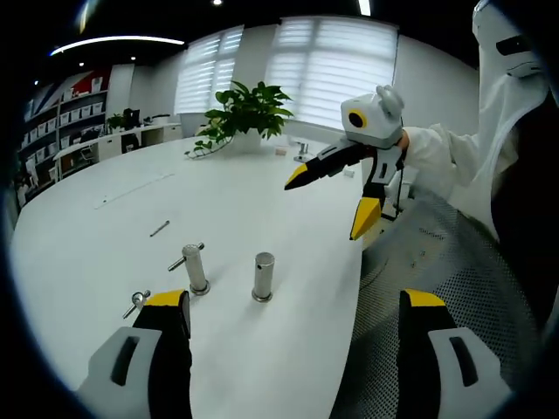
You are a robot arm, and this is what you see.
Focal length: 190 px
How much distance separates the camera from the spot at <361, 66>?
167.4 cm.

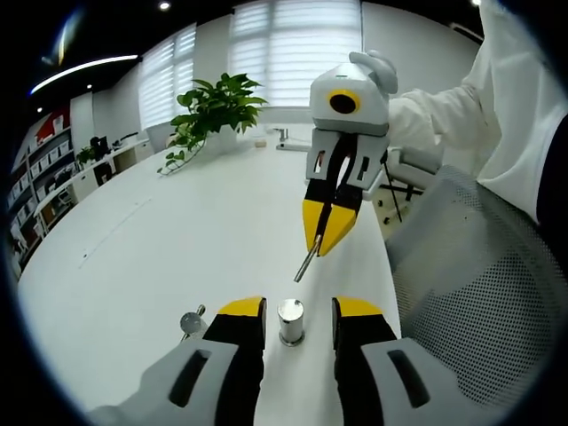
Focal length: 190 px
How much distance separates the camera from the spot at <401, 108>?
18.4 cm.

